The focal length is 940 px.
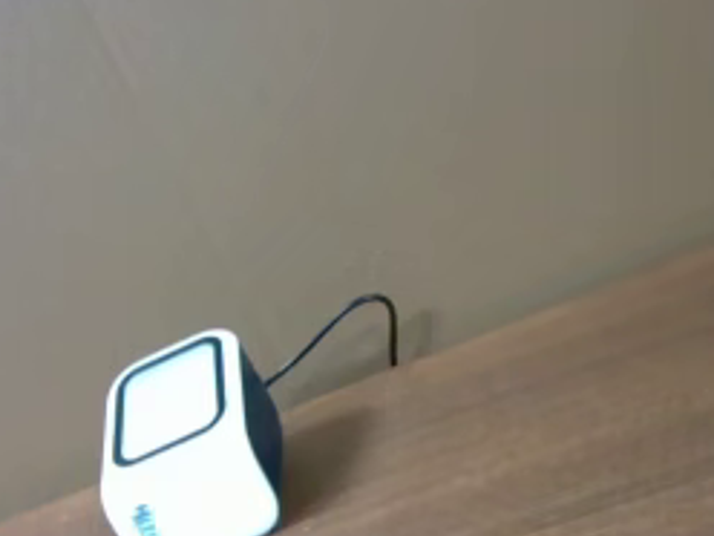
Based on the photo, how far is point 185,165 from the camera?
641 millimetres

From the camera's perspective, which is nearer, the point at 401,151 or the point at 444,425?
the point at 444,425

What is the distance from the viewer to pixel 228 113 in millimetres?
624

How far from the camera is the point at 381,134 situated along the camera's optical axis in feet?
2.01

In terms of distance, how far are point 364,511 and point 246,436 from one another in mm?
76

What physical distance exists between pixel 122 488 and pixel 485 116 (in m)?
0.31

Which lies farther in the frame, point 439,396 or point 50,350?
point 50,350

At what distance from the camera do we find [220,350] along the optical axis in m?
0.58

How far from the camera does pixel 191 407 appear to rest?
1.802ft

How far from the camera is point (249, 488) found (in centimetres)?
51.5

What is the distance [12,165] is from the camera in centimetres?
65.6

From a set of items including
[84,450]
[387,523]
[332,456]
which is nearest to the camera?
[387,523]

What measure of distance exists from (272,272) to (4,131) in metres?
0.19

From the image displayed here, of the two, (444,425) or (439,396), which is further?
(439,396)

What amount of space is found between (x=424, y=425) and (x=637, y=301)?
15.5 cm

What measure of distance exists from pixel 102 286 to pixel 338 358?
0.17 metres

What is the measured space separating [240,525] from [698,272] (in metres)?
0.31

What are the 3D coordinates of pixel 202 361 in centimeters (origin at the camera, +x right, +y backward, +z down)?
(-8.9, -57.9, 5.7)

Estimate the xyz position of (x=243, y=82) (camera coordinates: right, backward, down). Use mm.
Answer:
(-68, -616, -115)

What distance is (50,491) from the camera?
744 millimetres

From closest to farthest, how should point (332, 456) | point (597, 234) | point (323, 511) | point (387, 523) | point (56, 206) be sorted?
point (387, 523)
point (323, 511)
point (332, 456)
point (597, 234)
point (56, 206)

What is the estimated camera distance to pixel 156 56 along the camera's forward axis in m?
0.62

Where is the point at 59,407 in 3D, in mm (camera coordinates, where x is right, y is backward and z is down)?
(-213, -717, 103)
